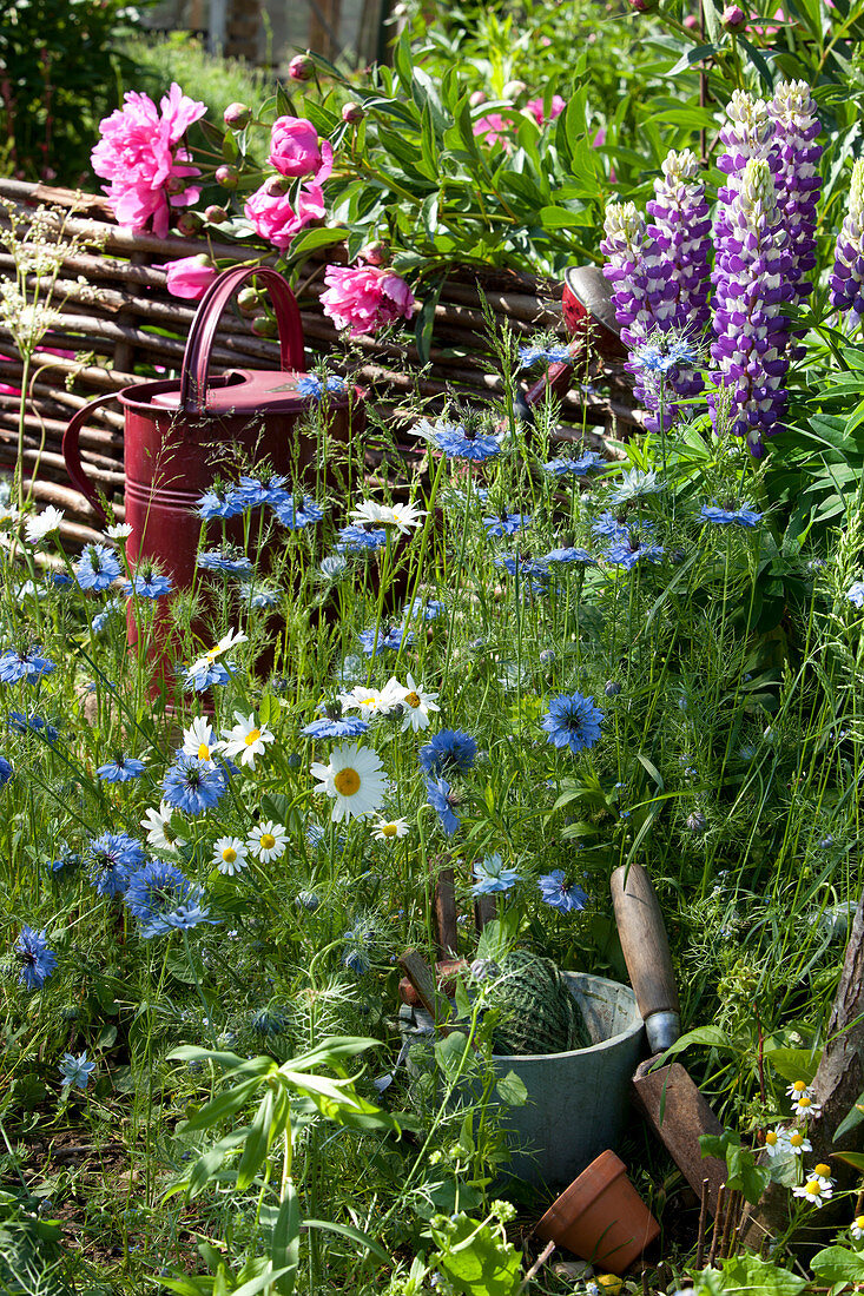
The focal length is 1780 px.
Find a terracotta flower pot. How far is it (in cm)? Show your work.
Pixel: (601, 1217)
Opposite edges: (566, 1189), (642, 1251)
Apparent span = sqrt((642 - 566)**2 + (1251 - 1189)**2) = 98 px
Real span ~ 6.2 cm
Depth = focal length * real span / apparent span = 1780 * 6.2 / 98 = 112.6 cm
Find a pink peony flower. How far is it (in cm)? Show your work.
Pixel: (146, 158)
Opposite edges: (138, 229), (172, 83)
Apparent span = sqrt((172 - 138)**2 + (229 - 83)**2) = 150 px
Real span ~ 16.3 cm
Depth = focal length * real span / apparent span = 1780 * 16.3 / 150 = 193.4 cm
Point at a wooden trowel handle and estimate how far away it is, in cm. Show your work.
Pixel: (646, 954)
Opposite edges: (627, 865), (667, 1047)
Apparent span = sqrt((667 - 627)**2 + (1047 - 865)**2) = 186 px
Real span ~ 12.3 cm
Depth = focal length * real span / apparent span = 1780 * 12.3 / 186 = 117.7 cm
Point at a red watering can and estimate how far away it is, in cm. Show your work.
Pixel: (208, 428)
Opposite edges: (127, 625), (301, 322)
Apparent span = sqrt((301 - 127)**2 + (625 - 322)**2) = 349 px
Real span ~ 31.9 cm
Depth = focal length * real span / apparent span = 1780 * 31.9 / 349 = 162.7 cm
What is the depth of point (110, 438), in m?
2.082
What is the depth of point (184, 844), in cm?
124.7
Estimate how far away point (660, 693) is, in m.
1.291
